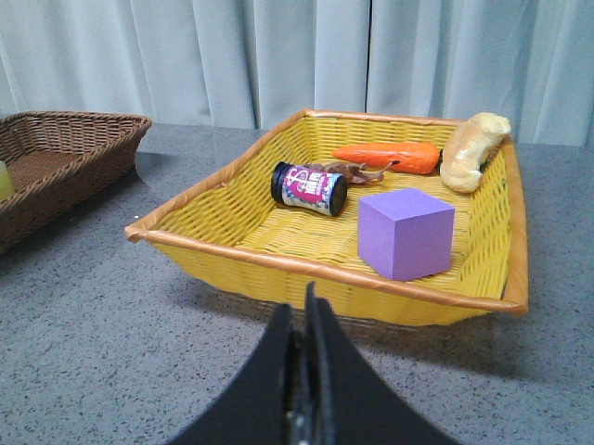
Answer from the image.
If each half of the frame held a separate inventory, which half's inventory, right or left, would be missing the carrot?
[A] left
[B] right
A
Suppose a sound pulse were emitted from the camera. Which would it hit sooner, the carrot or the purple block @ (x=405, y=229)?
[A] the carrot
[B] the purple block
B
